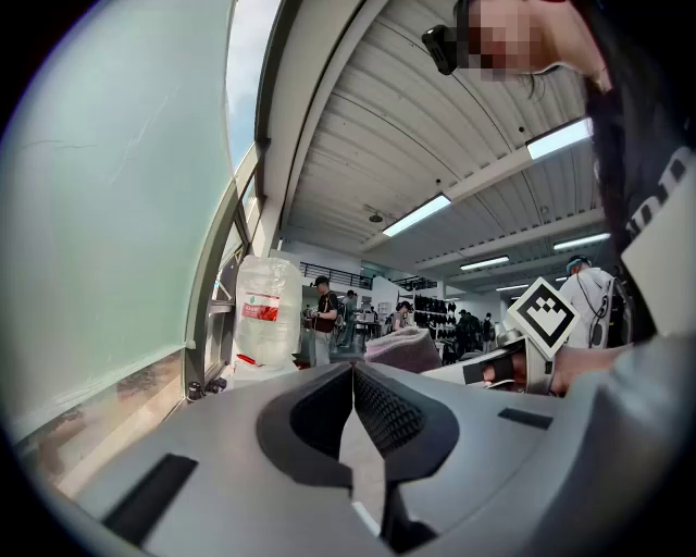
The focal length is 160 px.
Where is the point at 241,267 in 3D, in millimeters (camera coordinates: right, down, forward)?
(-456, -58, 619)

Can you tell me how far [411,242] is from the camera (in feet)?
11.440

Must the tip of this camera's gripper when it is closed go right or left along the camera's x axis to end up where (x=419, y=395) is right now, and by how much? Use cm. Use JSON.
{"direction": "right", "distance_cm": 2.4}

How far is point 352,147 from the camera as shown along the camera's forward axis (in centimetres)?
155.5

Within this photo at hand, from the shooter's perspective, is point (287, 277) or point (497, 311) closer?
point (287, 277)

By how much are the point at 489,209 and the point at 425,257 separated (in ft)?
7.200

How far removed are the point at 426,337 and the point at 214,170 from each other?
4.216 ft

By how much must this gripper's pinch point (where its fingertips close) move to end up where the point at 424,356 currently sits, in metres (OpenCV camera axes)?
(0.078, 0.034, 0.063)

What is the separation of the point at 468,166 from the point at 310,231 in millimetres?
3052

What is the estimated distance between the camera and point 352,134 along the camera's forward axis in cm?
139.4

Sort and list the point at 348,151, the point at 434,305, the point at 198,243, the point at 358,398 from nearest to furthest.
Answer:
the point at 358,398 → the point at 198,243 → the point at 348,151 → the point at 434,305

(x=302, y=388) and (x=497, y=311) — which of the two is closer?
(x=302, y=388)

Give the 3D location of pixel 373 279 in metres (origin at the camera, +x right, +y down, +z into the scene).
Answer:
(0.610, -0.050, 4.321)

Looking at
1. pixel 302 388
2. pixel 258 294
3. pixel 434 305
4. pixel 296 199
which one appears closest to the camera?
pixel 302 388

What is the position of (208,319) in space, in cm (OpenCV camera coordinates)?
(-93.6, 25.3, 87.2)

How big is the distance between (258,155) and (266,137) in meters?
0.278

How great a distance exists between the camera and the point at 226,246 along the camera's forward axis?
5.209ft

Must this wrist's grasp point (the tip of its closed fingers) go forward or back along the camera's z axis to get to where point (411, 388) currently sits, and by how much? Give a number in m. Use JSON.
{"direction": "back", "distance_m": 0.038}

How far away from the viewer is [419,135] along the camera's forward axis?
4.215ft

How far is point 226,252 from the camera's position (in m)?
1.654

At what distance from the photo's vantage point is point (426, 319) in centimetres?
393.7

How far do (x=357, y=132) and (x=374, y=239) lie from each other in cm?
220.1

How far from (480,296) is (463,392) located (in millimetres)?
5775

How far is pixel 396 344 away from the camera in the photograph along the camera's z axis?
6.92 inches

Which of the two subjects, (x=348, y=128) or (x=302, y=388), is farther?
(x=348, y=128)

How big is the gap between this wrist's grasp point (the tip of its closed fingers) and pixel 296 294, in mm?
646

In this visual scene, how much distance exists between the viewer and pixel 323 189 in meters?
2.280
